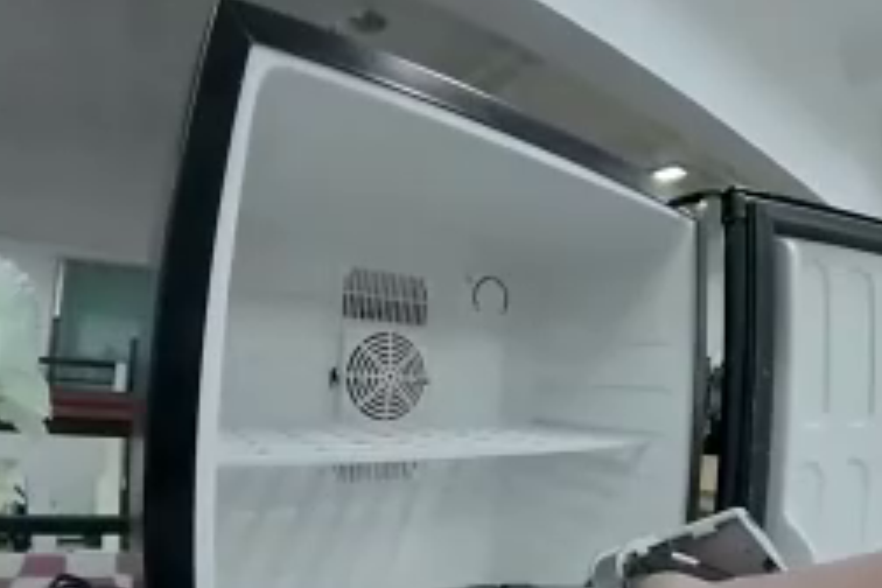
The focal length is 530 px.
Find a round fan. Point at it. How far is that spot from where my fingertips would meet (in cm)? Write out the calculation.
Where the fingertips would meet: pixel (535, 577), depth ≈ 11.0 cm
Round fan: pixel (386, 369), depth ≈ 47.4 cm
Forward = object depth − fingertip depth = 47.4 − 11.0 = 36.4 cm
Right of the fingertips ≈ -11.0 cm
Down from the fingertips ≈ -2.1 cm
Total distance = √(forward² + right² + down²) = √(36.4² + (-11.0)² + (-2.1)²) = 38.1 cm
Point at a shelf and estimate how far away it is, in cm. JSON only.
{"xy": [442, 449], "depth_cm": 33.1}
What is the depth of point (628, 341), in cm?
48.3
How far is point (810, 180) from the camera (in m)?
2.68
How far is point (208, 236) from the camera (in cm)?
20.6
